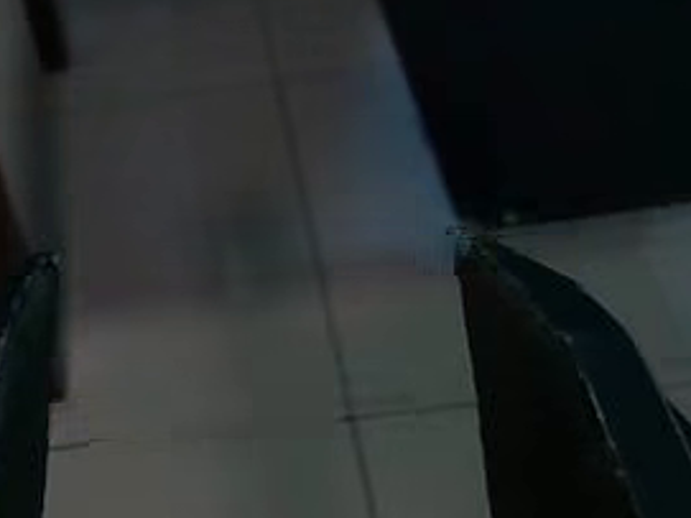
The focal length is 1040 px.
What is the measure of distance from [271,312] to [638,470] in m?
0.993

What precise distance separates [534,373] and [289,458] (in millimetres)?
890

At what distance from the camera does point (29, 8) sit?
50.20 inches

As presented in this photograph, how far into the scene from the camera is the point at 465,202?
116.1cm

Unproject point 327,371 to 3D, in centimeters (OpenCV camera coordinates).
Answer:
(-2.0, 10.7, 102.3)

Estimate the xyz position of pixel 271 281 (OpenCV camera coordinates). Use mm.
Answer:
(-79, 23, 1092)

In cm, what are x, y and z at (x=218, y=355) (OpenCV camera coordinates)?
(-12.8, 9.6, 103.3)

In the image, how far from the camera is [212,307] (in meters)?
1.070

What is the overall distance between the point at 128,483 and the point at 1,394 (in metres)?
0.902

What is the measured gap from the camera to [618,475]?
0.266 ft

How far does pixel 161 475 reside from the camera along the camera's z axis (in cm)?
95.1

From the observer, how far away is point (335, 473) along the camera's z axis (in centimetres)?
95.4

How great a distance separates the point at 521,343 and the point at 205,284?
39.73 inches

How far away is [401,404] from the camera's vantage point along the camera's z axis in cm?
99.9

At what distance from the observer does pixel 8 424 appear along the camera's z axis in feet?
0.267

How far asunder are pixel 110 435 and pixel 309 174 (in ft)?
1.281

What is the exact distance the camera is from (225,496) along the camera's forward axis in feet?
3.084
